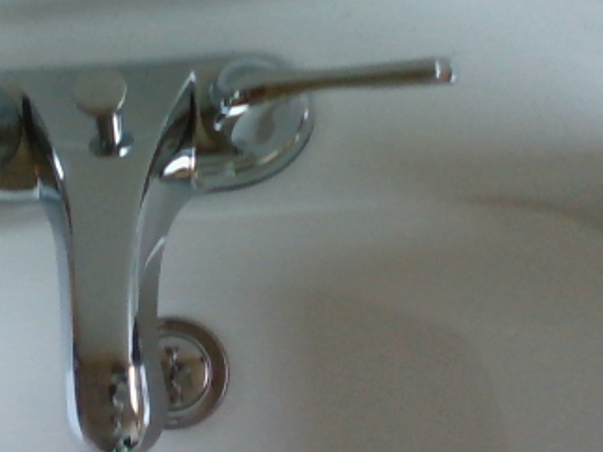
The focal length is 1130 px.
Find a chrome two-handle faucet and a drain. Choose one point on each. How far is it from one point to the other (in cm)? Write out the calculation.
Chrome two-handle faucet: pixel (112, 146), depth ≈ 37.8 cm
Drain: pixel (191, 352), depth ≈ 41.4 cm
Difference in the image plane ≈ 8.1 cm
Depth difference = 41.4 - 37.8 = 3.6 cm
Distance = √(difference in the image plane² + depth difference²) = √(8.1² + 3.6²) = 8.9 cm
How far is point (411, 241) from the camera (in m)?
0.417
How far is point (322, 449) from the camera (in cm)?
40.7
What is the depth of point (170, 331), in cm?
41.6
